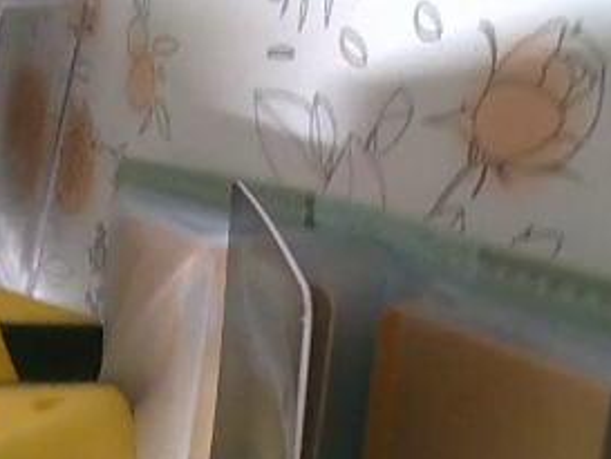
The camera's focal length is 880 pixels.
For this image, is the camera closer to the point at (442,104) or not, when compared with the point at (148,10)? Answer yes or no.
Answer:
yes
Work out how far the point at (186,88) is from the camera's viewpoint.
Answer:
approximately 17.4 cm
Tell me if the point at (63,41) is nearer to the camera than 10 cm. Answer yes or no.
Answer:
no
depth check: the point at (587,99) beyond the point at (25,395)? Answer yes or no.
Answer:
no
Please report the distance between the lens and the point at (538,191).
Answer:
approximately 10.5 cm
